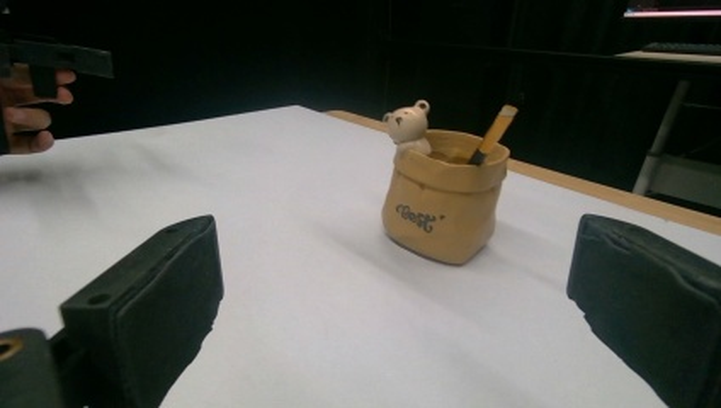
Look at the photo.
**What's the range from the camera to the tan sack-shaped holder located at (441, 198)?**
9.5in from the camera.

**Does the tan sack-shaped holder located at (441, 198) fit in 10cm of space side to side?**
Yes.

